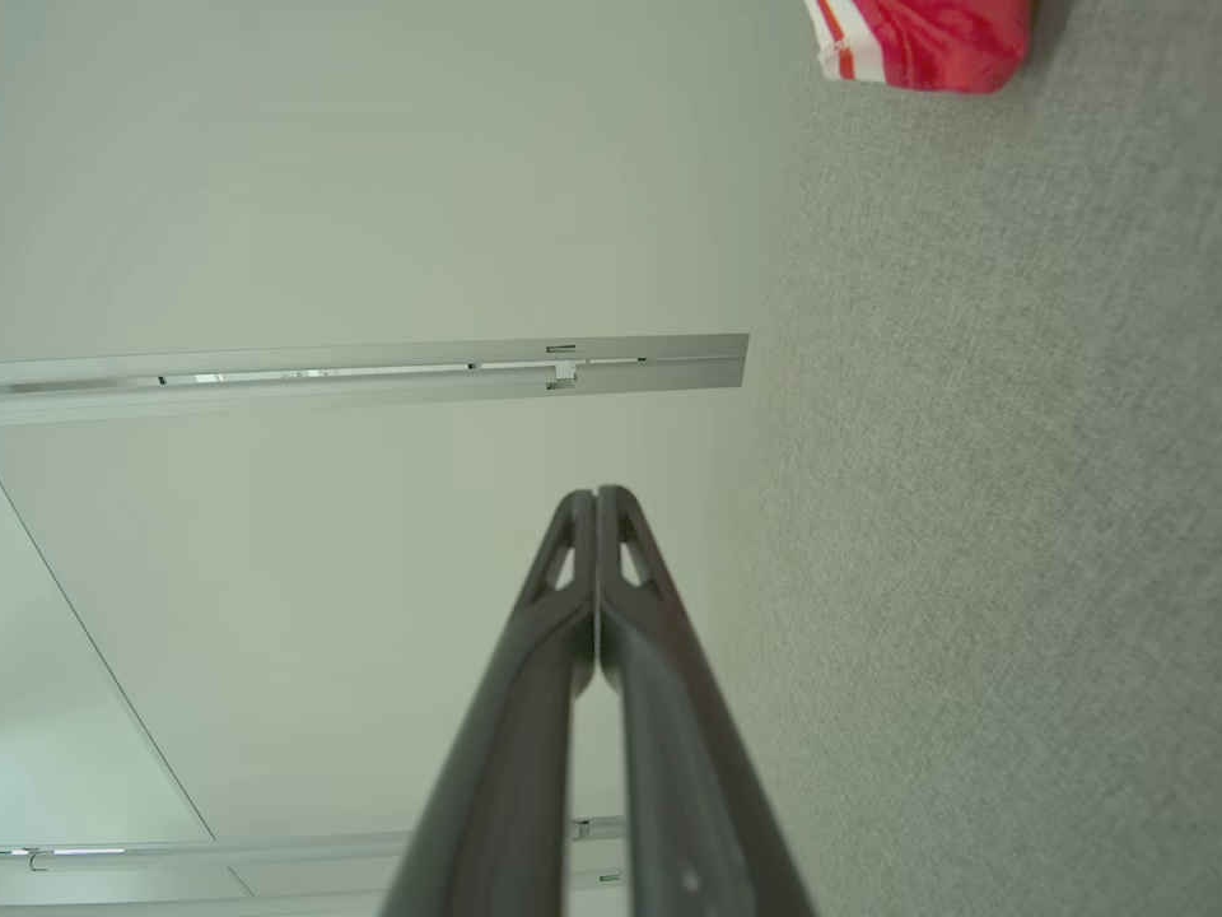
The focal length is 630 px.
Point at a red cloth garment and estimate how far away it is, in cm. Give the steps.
Pixel: (940, 46)
Edge pixels: (820, 46), (1027, 46)
Apparent size = 1027 - 820 = 207 px
True size ≈ 5.3 cm
Depth = focal length · true size / apparent size = 630 · 5.3 / 207 = 16.1 cm
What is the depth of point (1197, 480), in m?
0.13
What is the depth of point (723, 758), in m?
0.06
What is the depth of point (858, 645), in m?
0.27
